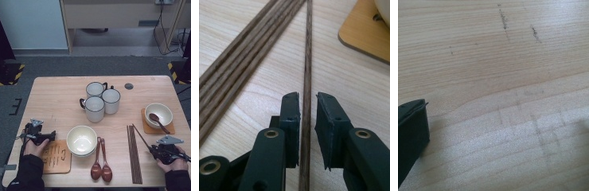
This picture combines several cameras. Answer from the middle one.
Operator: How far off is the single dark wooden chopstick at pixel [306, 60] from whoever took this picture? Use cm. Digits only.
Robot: 14.8
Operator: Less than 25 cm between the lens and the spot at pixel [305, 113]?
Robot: yep
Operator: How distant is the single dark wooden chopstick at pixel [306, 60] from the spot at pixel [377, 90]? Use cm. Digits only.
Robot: 6.2
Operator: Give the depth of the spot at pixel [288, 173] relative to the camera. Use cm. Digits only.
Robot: 9.2
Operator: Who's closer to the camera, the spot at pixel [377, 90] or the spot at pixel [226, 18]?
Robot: spot at pixel [377, 90]
